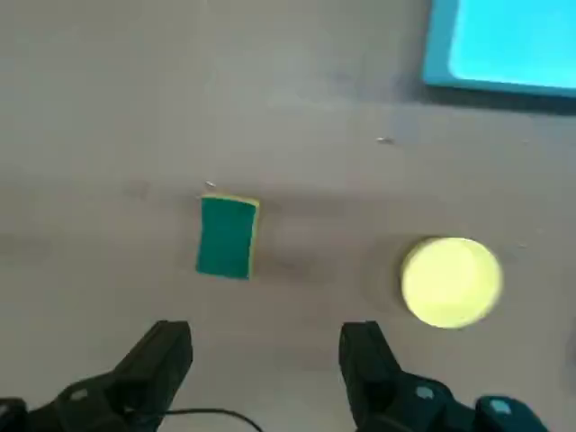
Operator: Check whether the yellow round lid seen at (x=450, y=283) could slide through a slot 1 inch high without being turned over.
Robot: no
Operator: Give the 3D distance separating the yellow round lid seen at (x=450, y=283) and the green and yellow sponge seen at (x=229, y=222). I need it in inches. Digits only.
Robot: 11.7
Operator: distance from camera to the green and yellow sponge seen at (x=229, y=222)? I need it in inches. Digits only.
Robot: 16.8
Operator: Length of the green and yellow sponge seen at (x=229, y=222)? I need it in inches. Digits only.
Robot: 4.1
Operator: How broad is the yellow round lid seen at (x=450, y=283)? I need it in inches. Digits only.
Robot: 4.9
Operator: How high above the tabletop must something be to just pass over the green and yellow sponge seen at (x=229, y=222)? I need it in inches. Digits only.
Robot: 1.1
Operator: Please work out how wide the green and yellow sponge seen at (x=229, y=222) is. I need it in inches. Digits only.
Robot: 2.6
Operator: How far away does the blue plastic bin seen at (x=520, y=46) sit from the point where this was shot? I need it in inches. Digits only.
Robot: 15.8
